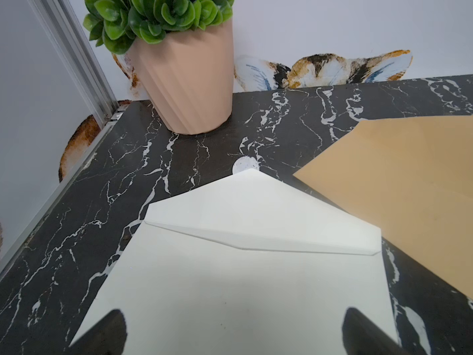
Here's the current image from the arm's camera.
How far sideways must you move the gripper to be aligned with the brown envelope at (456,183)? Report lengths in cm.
20 cm right

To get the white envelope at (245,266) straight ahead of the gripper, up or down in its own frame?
down

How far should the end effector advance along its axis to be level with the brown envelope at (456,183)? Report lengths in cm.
13 cm

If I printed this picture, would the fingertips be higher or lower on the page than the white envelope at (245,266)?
lower

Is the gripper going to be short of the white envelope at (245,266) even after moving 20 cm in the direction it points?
no

